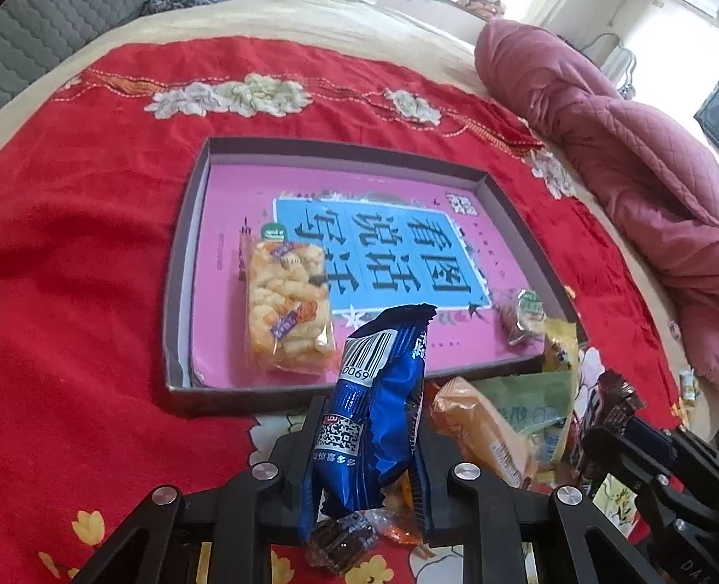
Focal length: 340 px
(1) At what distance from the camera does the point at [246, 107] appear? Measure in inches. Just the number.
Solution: 13.4
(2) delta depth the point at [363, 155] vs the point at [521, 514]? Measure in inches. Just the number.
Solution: 9.9
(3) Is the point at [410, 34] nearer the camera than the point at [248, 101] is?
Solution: No.
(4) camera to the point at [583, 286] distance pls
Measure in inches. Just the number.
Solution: 13.8
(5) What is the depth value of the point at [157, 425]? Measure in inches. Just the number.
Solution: 5.3
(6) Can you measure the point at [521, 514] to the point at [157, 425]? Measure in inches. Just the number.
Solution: 6.2
